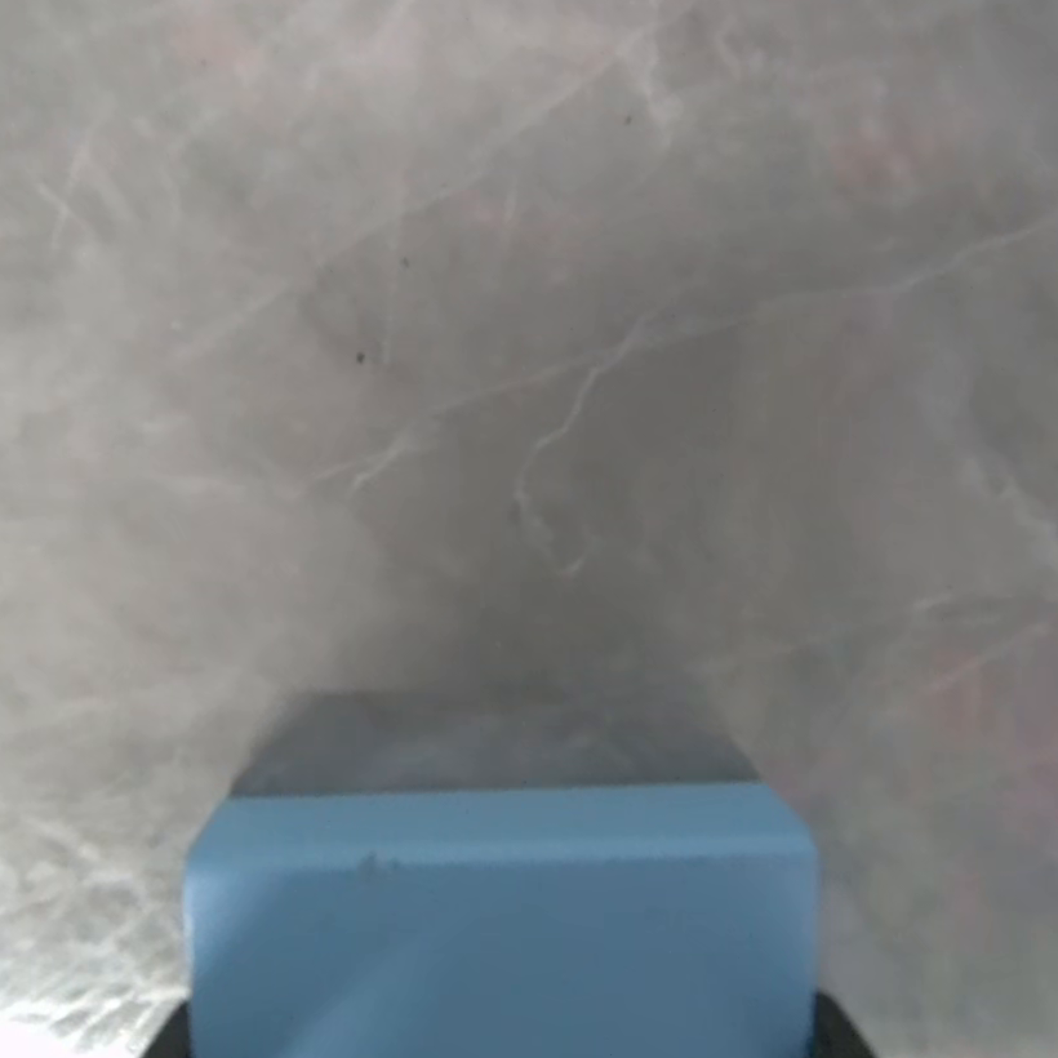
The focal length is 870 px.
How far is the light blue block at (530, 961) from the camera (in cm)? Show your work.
Real span ≈ 5.9 cm
Edge pixels: (192, 979), (816, 946)
Span in the image = √((816 - 192)² + (979 - 946)²) = 625 px
Distance = focal length × real span / span in the image = 870 × 5.9 / 625 = 8.2 cm
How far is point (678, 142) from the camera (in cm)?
9.0
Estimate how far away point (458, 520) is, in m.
0.09
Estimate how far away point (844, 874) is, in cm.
10.0
